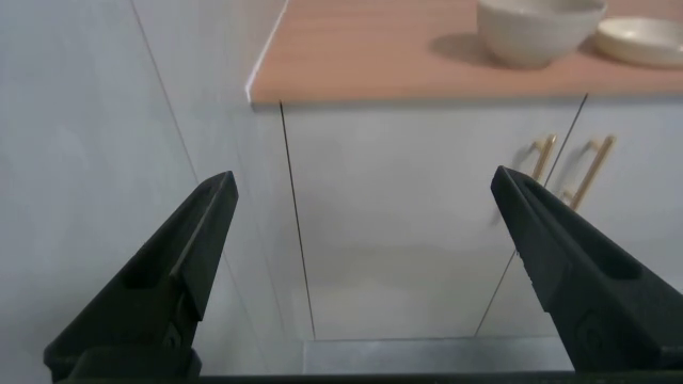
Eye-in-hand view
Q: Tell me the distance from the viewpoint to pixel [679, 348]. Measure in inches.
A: 2.4 inches from the camera.
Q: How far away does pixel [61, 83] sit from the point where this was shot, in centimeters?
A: About 15.4 centimeters.
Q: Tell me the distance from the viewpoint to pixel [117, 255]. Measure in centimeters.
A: Depth: 19.1 centimeters.
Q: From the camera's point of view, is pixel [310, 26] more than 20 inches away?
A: yes
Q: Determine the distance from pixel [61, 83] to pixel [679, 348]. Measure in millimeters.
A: Roughly 221 millimeters in a straight line.
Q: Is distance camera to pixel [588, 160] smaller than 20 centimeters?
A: no
